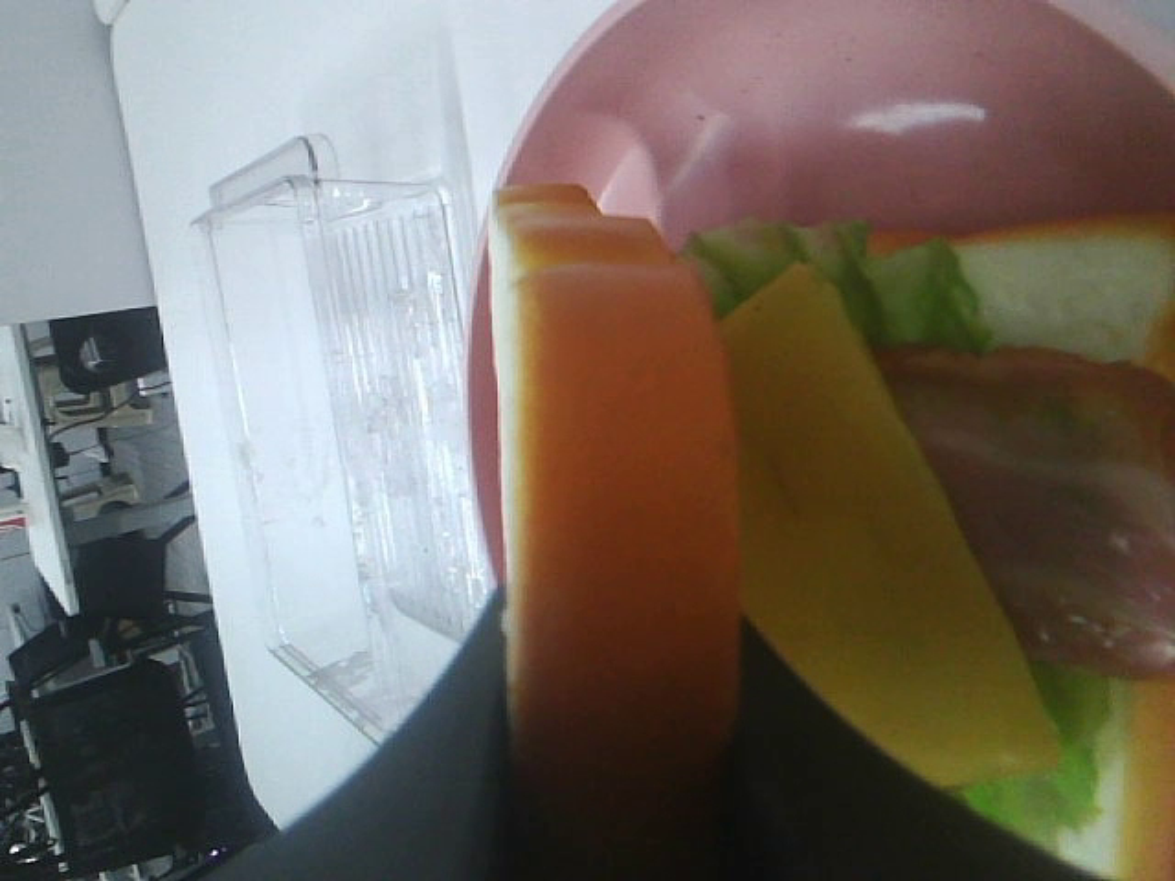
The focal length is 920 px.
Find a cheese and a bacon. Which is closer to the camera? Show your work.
Cheese: pixel (867, 588), depth ≈ 14.6 cm
Bacon: pixel (1047, 441), depth ≈ 11.9 cm
Comparison: 11.9 < 14.6
Closer to the camera: bacon
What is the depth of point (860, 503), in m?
0.145
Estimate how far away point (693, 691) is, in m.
0.077
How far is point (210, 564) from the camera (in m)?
0.712
